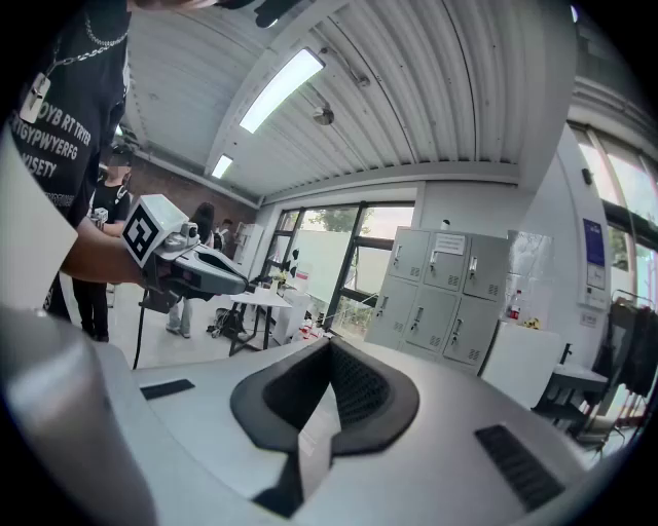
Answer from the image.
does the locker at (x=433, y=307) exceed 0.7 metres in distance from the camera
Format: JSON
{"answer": true}
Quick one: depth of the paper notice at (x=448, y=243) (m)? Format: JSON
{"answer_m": 1.02}
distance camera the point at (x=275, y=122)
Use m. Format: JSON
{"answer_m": 1.59}
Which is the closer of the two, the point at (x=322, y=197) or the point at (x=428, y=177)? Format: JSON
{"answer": "point at (x=428, y=177)"}
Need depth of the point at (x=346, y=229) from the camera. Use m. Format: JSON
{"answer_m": 2.71}
